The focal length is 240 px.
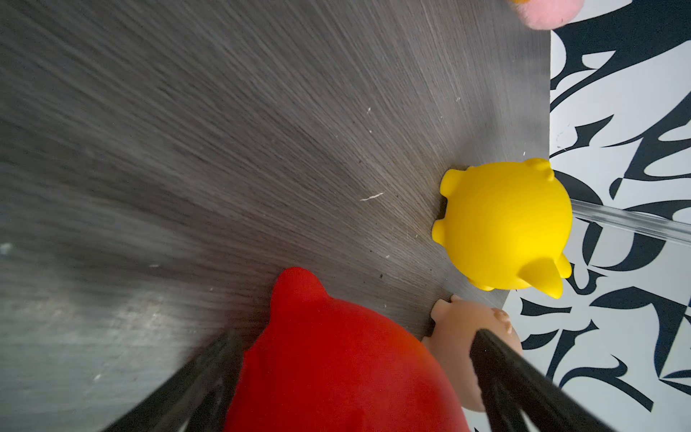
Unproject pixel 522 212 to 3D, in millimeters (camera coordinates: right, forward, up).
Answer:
(133, 190, -3)

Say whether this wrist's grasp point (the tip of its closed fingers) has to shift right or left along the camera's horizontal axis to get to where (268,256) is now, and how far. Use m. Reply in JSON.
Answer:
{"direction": "left", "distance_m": 0.046}

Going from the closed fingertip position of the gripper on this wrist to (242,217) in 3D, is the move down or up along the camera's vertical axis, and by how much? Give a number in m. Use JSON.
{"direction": "up", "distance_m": 0.046}

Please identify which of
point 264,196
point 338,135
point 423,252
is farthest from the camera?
point 423,252

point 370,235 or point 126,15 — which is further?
point 370,235

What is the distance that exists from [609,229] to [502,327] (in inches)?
25.21

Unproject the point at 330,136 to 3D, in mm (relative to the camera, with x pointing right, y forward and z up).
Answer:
(-12, 138, 38)

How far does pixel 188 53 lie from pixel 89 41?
0.03 meters

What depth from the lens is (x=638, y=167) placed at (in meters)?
0.50

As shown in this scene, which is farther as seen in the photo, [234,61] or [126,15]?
[234,61]

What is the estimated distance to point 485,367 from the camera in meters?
0.09

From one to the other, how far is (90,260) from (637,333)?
91.2cm

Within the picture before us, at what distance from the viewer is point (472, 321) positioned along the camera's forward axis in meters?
0.29

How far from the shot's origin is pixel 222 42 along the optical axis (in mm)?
93

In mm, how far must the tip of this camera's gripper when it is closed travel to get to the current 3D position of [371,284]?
113

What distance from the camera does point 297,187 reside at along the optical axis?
13.3cm

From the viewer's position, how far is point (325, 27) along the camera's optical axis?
0.12 m

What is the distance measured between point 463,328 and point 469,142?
0.656 ft

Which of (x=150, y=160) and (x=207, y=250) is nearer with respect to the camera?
(x=150, y=160)

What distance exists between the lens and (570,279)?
0.65 meters

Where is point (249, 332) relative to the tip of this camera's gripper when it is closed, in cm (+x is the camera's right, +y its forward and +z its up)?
(-5.8, 4.1, -1.5)

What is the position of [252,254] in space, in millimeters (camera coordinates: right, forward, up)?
(-52, 126, -23)

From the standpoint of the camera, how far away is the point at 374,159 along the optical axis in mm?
168

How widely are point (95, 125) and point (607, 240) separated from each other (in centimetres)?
95.4

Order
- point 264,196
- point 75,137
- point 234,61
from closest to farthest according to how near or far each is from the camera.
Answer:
1. point 75,137
2. point 234,61
3. point 264,196

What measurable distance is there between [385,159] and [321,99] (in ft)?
0.22

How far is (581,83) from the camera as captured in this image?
1.357 ft
